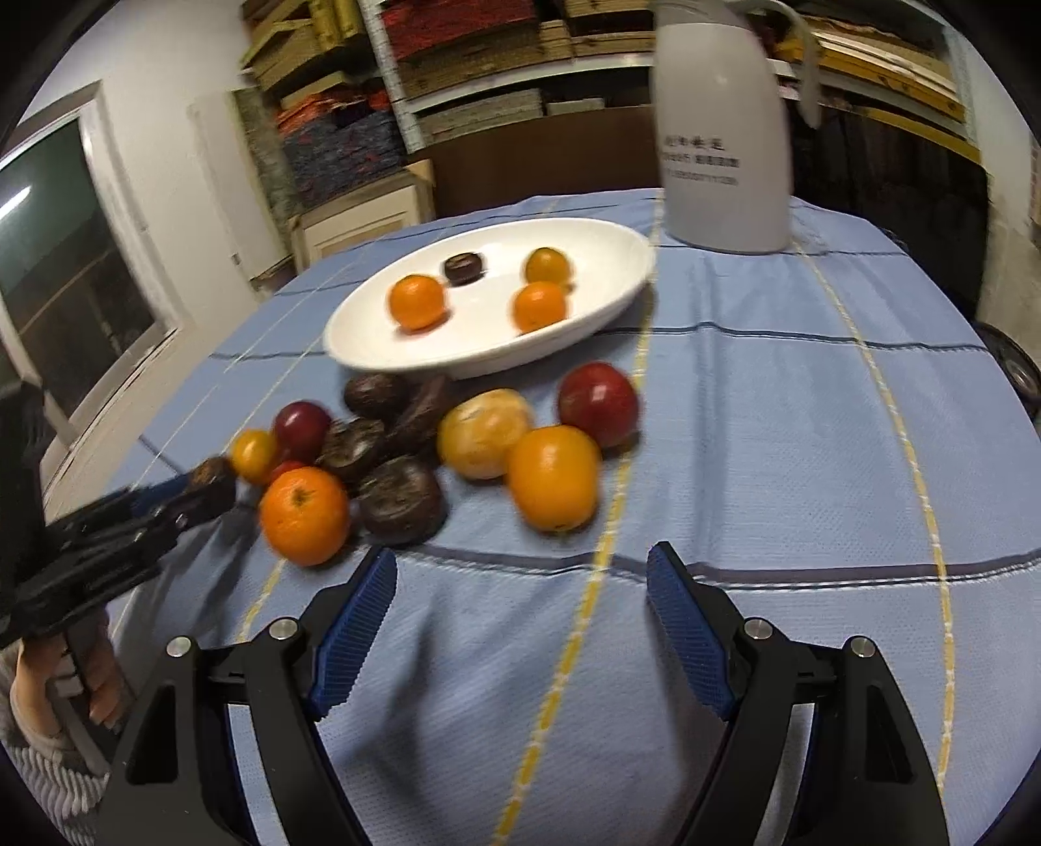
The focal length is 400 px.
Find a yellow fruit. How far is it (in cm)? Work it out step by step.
Location: (479, 433)
Opposite edges: (457, 472), (507, 389)
Size in pixels = √((507 − 457)² + (472 − 389)²) = 97 px
Actual size ≈ 4.2 cm
Depth = focal length × actual size ÷ size in pixels = 400 × 4.2 ÷ 97 = 17.3 cm
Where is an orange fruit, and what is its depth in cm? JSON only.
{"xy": [305, 509], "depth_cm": 15.1}
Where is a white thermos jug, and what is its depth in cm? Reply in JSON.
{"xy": [724, 145], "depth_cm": 23.9}
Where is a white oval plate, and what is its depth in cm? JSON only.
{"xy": [453, 341], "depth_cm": 26.8}
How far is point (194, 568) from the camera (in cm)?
18.4
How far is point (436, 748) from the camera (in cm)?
10.4
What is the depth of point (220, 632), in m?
0.149
